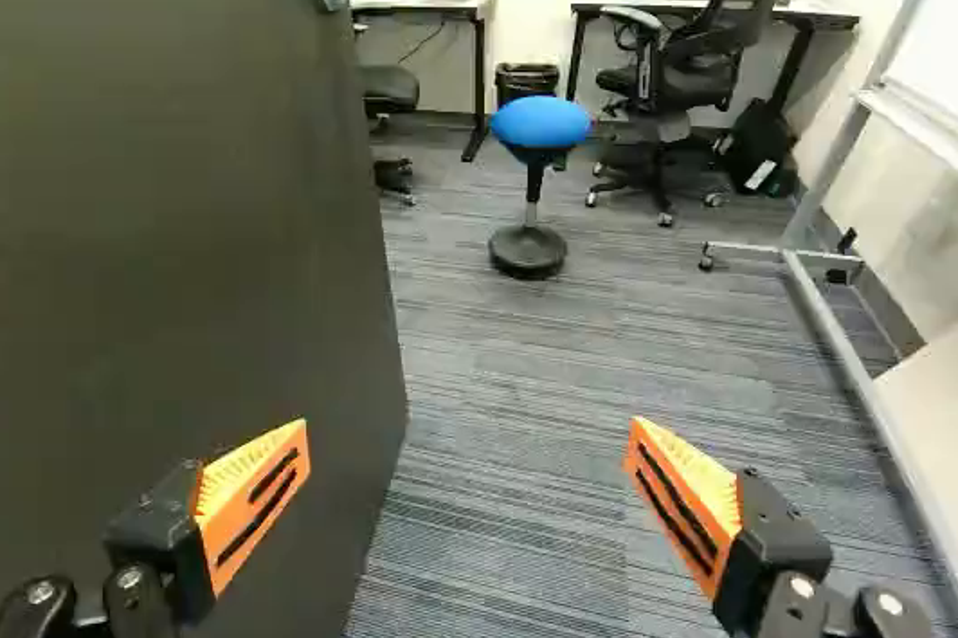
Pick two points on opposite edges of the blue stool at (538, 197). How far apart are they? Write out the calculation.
Real size ≈ 60.8 cm
Edge pixels: (537, 276), (540, 96)
Size in pixels = √((540 - 537)² + (276 - 96)²) = 180 px
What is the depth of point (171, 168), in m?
0.329
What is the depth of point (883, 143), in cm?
156.3
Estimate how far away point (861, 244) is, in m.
1.624
